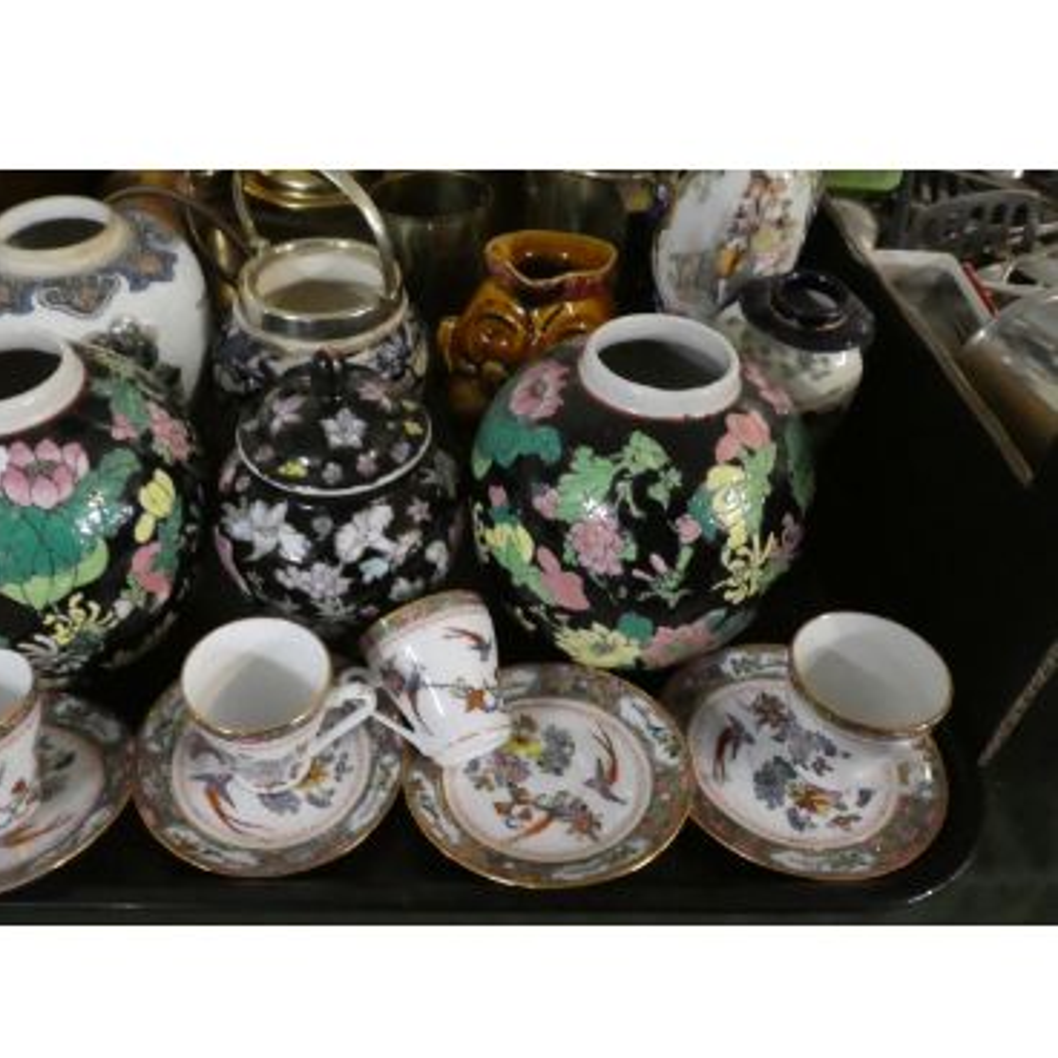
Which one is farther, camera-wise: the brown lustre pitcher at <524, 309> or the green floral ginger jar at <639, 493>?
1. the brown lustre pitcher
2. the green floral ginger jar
1
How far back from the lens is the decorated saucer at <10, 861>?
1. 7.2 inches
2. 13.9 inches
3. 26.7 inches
3
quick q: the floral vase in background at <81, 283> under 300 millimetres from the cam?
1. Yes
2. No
2
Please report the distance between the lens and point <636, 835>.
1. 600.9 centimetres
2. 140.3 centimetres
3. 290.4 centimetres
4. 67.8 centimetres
4
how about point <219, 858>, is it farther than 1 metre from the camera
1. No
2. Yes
1
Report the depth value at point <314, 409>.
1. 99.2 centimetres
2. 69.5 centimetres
2
